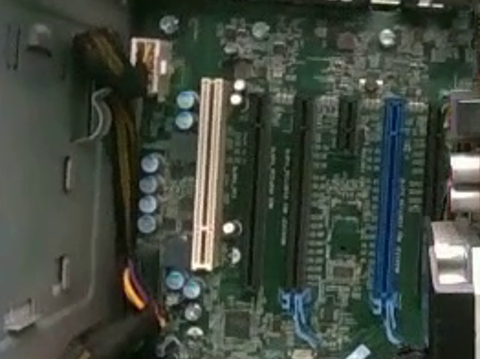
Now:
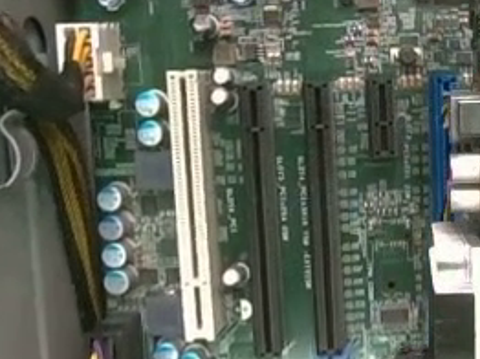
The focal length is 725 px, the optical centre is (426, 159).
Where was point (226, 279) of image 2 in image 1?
[225, 229]
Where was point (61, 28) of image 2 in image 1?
[135, 41]
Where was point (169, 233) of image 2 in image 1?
[188, 193]
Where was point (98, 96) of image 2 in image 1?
[154, 89]
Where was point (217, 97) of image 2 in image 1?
[234, 100]
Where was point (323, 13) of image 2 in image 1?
[315, 50]
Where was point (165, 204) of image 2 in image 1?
[188, 172]
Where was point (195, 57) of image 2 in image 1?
[221, 71]
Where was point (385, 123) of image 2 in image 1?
[350, 131]
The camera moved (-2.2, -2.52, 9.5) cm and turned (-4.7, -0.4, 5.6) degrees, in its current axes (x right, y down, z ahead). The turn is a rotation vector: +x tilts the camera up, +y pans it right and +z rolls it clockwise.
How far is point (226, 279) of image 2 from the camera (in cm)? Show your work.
Same point in image 1: (225, 229)
Lens distortion: small
Corrected for the turn = (225, 229) rotated by (4.7, 0.4, -5.6) degrees = (236, 188)
Shift in y = 188 − 279 = -91 px
Pixels from centre = 188 − 159 = 29 px
Depth = (focal length × move down − pixels from centre × move ahead) ÷ shift = (725 × (-2.52) − 29 × 9.5) ÷ (-91) = (-1827 − 275.5) ÷ (-91) = -2102.5 ÷ (-91) = 23.1 cm
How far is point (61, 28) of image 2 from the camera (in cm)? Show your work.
Same point in image 1: (135, 41)
Lens distortion: small
Corrected for the turn = (135, 41) rotated by (4.7, 0.4, -5.6) degrees = (123, 9)
Shift in x = 123 − 61 = 62 px
Pixels from centre = 123 − 426 = -303 px
Depth = (focal length × move right − pixels from centre × move ahead) ÷ shift = (725 × (-2.2) − (-303) × 9.5) ÷ 62 = (-1595 − (-2878.5)) ÷ 62 = 1283.5 ÷ 62 = 20.7 cm
